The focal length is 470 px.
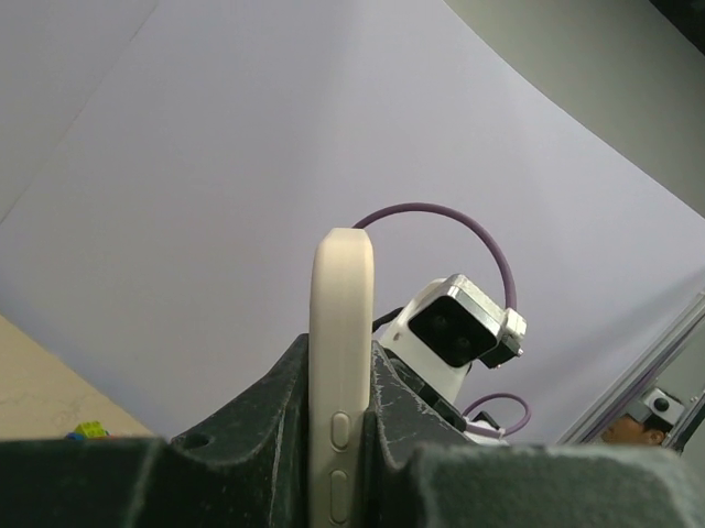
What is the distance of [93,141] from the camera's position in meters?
0.839

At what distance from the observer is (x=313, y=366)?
96mm

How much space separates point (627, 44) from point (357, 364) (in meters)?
2.513

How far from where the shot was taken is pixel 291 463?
3.40 inches

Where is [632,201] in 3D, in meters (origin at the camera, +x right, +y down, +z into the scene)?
(0.487, -0.108, 0.805)

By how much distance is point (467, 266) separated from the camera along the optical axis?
0.833 m

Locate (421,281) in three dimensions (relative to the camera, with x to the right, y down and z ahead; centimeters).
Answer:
(12.2, 3.0, 83.8)

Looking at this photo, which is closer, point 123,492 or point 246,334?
point 123,492

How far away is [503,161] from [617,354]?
0.400 metres

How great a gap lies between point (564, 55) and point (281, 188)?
179.4 centimetres

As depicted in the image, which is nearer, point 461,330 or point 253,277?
point 461,330

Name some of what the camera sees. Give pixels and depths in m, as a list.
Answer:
- case (343, 330): 0.093 m

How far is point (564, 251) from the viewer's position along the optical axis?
81.9 centimetres

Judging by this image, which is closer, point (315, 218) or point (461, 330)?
point (461, 330)

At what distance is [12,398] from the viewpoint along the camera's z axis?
71.6 cm

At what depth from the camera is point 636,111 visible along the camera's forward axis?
2072 millimetres

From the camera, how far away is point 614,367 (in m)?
0.827

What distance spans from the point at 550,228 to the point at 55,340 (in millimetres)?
915
